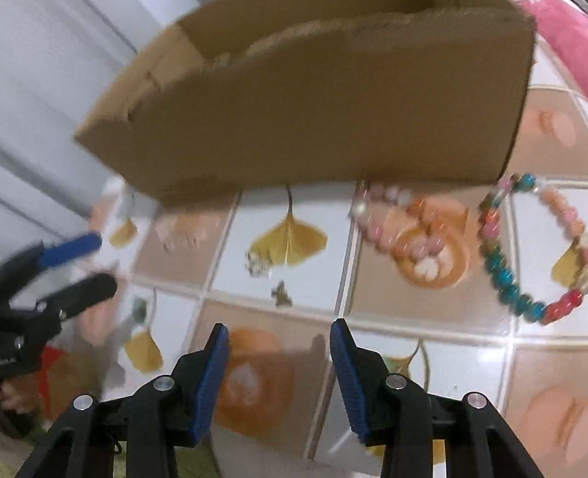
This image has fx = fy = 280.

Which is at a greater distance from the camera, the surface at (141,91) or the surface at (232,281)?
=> the surface at (141,91)
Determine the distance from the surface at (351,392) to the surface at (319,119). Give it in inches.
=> 5 inches
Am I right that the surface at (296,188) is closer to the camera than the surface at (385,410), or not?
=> no
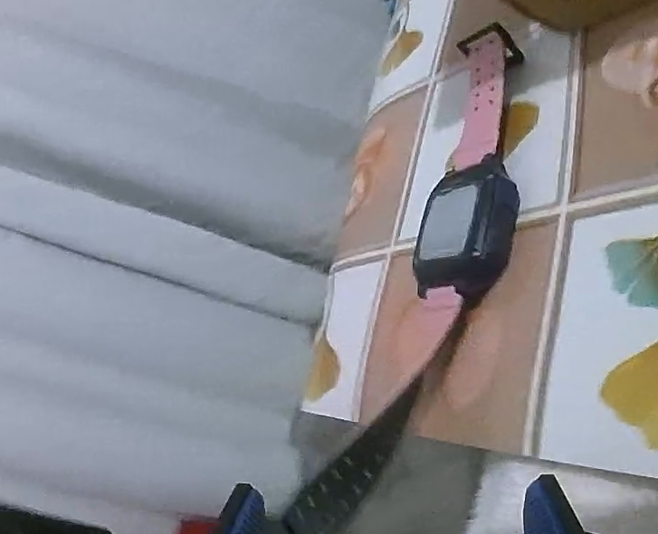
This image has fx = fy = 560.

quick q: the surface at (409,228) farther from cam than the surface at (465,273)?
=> yes
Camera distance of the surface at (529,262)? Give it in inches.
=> 10 inches
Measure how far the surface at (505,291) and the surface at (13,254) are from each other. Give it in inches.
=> 49 inches
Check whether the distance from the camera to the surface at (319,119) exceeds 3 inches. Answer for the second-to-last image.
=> yes
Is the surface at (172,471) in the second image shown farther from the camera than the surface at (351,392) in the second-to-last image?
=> yes
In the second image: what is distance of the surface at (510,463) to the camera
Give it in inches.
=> 9 inches
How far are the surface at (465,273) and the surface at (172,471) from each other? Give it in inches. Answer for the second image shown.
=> 48 inches
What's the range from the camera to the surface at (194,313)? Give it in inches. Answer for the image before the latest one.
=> 7 inches
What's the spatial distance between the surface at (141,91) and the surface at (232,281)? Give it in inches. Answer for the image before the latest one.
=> 8 inches
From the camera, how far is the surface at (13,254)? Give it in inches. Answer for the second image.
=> 46 inches
